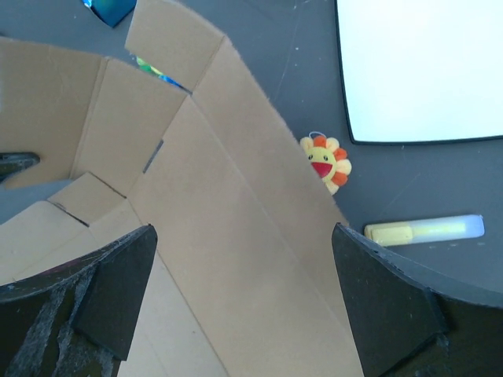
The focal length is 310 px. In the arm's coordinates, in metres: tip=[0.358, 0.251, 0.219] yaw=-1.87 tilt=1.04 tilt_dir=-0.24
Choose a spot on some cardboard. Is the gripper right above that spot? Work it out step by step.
Cardboard: at (203, 162)
Spot straight below the gripper: (255, 236)
Error right in the image ≈ -0.045 m
Error up in the image ≈ 0.060 m
Image right, in the arm's axes = (cos(yaw), sin(yaw)) = (cos(-1.87), sin(-1.87)) = (-0.295, -0.956)
Image up, in the arm's axes = (-sin(yaw), cos(yaw)) = (0.956, -0.295)
Move = error right · image right + error up · image up = -0.045 · (-0.295, -0.956) + 0.060 · (0.956, -0.295) = (0.071, 0.025) m
Target = tip + move = (0.358, 0.251) + (0.071, 0.025) = (0.429, 0.276) m
Distance to move = √(0.071² + 0.025²) = 0.075 m
Lined up (within 0.02 m)? 0.075 ≥ 0.02, so no
